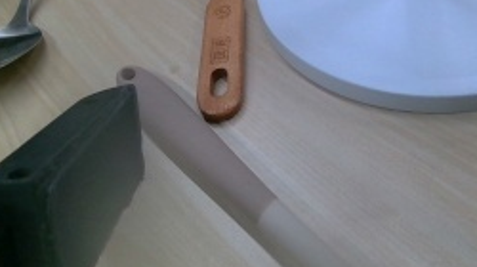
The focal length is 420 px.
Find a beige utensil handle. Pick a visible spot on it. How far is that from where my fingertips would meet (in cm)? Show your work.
Where the fingertips would meet: pixel (317, 107), depth ≈ 11.2 cm
Beige utensil handle: pixel (226, 176), depth ≈ 19.4 cm
Forward = object depth - fingertip depth = 19.4 - 11.2 = 8.2 cm
Right of the fingertips ≈ -3.6 cm
Down from the fingertips ≈ 3.9 cm
Straight-line distance = √(forward² + right² + down²) = √(8.2² + (-3.6)² + 3.9²) = 9.8 cm
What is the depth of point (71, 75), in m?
0.25
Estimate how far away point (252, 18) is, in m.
0.26
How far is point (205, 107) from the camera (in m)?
0.21
